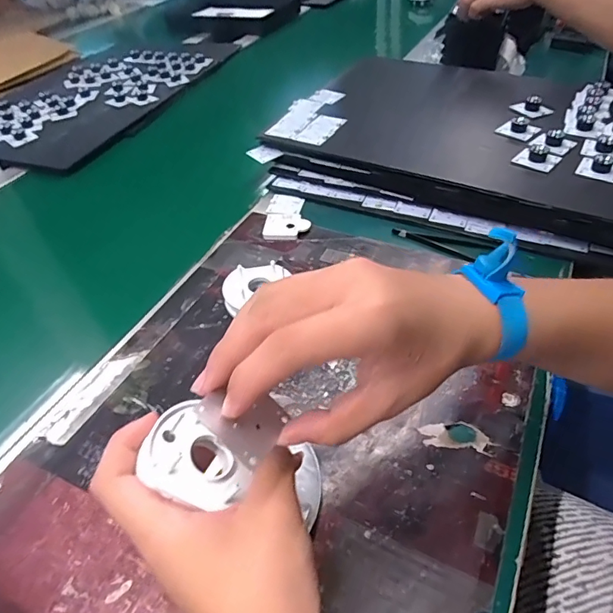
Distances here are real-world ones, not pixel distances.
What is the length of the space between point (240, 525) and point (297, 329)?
9.8cm

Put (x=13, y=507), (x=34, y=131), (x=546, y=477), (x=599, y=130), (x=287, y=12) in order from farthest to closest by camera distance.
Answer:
(x=287, y=12), (x=546, y=477), (x=34, y=131), (x=599, y=130), (x=13, y=507)

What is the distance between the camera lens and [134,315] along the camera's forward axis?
93.0 centimetres

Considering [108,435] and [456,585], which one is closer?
[456,585]

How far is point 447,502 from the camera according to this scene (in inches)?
13.38

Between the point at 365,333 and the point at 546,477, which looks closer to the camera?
the point at 365,333

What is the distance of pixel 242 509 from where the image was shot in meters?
0.225

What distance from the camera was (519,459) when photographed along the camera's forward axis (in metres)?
0.360

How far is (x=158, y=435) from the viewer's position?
10.08 inches

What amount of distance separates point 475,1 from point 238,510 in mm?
833

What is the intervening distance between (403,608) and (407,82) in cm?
71.8

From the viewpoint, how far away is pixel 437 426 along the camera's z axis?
38.0cm

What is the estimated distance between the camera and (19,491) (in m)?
0.360

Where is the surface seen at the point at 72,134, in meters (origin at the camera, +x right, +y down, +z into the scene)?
(-0.402, -0.296, 0.799)

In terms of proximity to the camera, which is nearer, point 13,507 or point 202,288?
point 13,507

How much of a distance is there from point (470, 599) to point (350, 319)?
22.0 cm

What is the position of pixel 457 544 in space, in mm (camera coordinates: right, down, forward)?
(104, 164, 320)

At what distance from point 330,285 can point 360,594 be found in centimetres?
21.4

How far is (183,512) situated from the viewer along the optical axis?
0.761 ft

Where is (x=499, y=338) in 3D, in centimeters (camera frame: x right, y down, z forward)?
(10.6, 1.8, 25.5)

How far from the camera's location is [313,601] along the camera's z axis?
0.690 ft

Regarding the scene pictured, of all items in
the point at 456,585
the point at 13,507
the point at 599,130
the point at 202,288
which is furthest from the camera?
the point at 599,130

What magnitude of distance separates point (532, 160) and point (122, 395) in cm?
52.0
